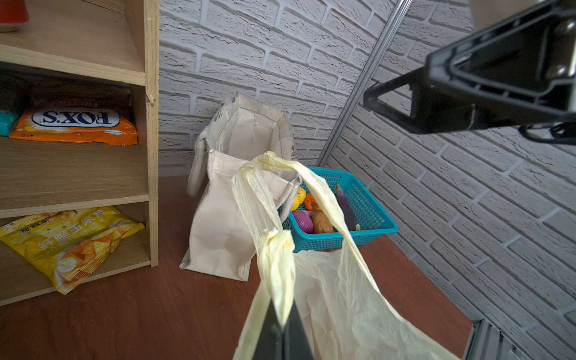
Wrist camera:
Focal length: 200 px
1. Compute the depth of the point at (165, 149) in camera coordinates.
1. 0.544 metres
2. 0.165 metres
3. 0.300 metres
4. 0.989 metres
1. 0.544 metres
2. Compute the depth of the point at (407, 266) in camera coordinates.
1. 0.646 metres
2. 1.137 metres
1. 0.646 metres
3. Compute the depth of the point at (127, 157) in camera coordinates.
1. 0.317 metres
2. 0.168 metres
1. 0.317 metres
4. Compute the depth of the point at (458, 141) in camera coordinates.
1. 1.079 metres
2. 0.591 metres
2. 0.591 metres
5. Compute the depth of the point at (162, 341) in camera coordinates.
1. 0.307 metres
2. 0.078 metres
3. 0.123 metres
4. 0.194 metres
1. 0.307 metres
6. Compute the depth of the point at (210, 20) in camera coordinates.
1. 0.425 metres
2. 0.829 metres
1. 0.425 metres
